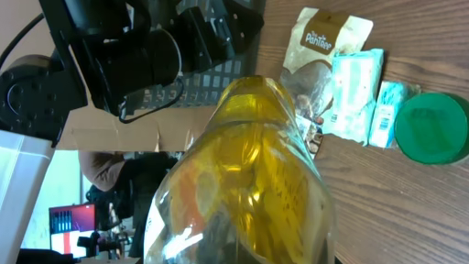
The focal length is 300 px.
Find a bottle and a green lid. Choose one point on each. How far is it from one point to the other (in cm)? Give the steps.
Bottle: at (264, 181), depth: about 7.3 cm
Green lid: at (437, 119), depth: about 25.9 cm
Gap in the image plane: about 16.5 cm
Depth gap = 25.9 - 7.3 = 18.6 cm
Total distance = sqrt(gap in the image plane^2 + depth gap^2) = sqrt(16.5^2 + 18.6^2) = 24.9 cm
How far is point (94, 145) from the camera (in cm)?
91.4
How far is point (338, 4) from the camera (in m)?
0.46
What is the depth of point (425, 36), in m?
0.35
